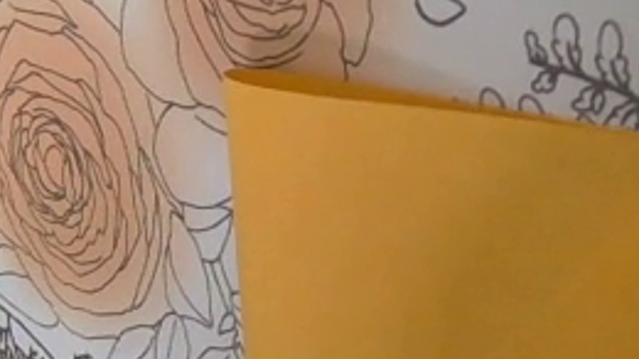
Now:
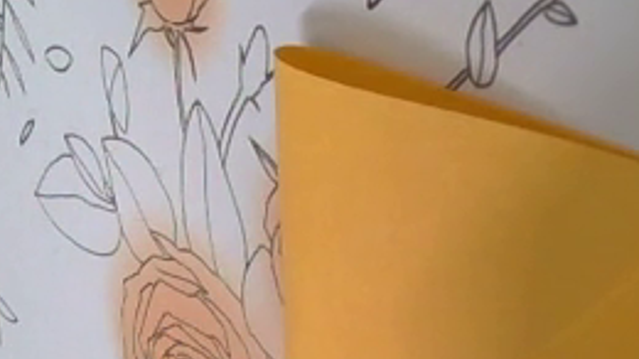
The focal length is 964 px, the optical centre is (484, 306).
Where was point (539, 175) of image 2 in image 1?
moved
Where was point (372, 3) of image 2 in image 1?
out of view
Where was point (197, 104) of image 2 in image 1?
out of view
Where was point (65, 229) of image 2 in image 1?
out of view
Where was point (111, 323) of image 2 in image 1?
out of view
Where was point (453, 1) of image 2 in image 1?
out of view
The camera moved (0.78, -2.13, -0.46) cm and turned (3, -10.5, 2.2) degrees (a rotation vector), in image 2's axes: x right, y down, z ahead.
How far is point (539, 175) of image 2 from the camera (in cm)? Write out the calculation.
Same point in image 1: it moved, so can't triangulate
Depth by eye ≈ 7.1 cm
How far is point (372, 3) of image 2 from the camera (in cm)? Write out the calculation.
Same point in image 1: out of view, so can't triangulate
Depth by eye ≈ 8.0 cm
